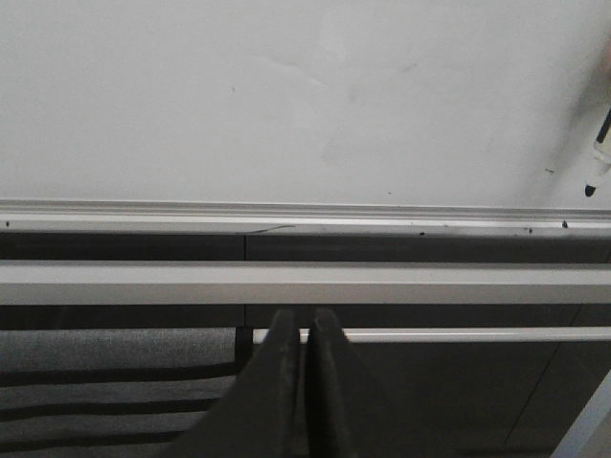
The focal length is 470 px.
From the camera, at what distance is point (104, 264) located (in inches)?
10.24

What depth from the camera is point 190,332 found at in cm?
29.6

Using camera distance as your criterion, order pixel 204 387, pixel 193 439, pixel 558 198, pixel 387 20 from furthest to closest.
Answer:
pixel 204 387, pixel 558 198, pixel 387 20, pixel 193 439

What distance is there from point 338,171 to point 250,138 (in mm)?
49

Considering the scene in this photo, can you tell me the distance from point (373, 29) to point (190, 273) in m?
0.160

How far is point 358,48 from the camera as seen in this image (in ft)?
0.679

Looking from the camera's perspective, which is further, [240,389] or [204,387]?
[204,387]

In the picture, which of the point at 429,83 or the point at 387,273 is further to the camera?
the point at 387,273

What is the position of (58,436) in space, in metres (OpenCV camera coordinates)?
(-0.171, 0.143, 0.336)

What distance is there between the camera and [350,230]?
25.4 cm

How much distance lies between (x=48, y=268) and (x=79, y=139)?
0.078 metres

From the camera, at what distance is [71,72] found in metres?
0.206

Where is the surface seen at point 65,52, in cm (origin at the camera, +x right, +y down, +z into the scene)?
(-10.2, -7.6, 20.1)

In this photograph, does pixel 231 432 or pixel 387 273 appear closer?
pixel 231 432

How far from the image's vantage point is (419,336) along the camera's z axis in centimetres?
31.3

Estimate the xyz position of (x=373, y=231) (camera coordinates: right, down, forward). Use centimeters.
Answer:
(3.6, 0.1, 25.5)

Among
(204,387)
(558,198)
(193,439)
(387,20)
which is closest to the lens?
(193,439)

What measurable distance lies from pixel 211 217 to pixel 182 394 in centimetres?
14.3

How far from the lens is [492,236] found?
0.271m

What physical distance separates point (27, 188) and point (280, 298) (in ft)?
0.480

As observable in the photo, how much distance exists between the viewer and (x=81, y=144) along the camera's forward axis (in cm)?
22.8

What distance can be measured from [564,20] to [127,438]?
0.366 m

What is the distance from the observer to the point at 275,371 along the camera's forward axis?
0.084 metres
